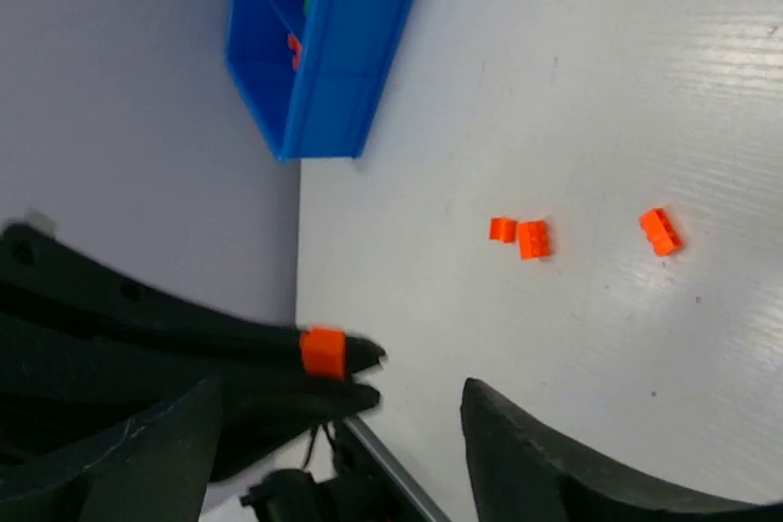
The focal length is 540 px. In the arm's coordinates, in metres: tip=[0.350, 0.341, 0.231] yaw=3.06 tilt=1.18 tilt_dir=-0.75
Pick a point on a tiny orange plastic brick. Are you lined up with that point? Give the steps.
Tiny orange plastic brick: pixel (666, 241)
Spot straight below the gripper: (758, 307)
Error right in the picture ≈ -0.044 m
Error up in the picture ≈ 0.026 m
Picture right, in the arm's axes = (cos(yaw), sin(yaw)) = (cos(3.06), sin(3.06)) = (-0.997, 0.082)
Picture up, in the arm's axes = (-sin(yaw), cos(yaw)) = (-0.082, -0.997)
Move = error right · picture right + error up · picture up = -0.044 · (-0.997, 0.082) + 0.026 · (-0.082, -0.997) = (0.042, -0.030) m
Target = tip + move = (0.350, 0.341) + (0.042, -0.030) = (0.392, 0.311) m
Distance to move = √(0.042² + (-0.030)²) = 0.052 m
Lined up (within 0.02 m)? 0.052 ≥ 0.02, so no
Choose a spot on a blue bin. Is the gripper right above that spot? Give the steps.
Blue bin: pixel (316, 109)
Spot straight below the gripper: (758, 307)
Error right in the picture ≈ -0.335 m
Error up in the picture ≈ 0.116 m
Picture right, in the arm's axes = (cos(yaw), sin(yaw)) = (cos(3.06), sin(3.06)) = (-0.997, 0.082)
Picture up, in the arm's axes = (-sin(yaw), cos(yaw)) = (-0.082, -0.997)
Move = error right · picture right + error up · picture up = -0.335 · (-0.997, 0.082) + 0.116 · (-0.082, -0.997) = (0.324, -0.143) m
Target = tip + move = (0.350, 0.341) + (0.324, -0.143) = (0.674, 0.198) m
Distance to move = √(0.324² + (-0.143)²) = 0.354 m
Lined up (within 0.02 m)? 0.354 ≥ 0.02, so no
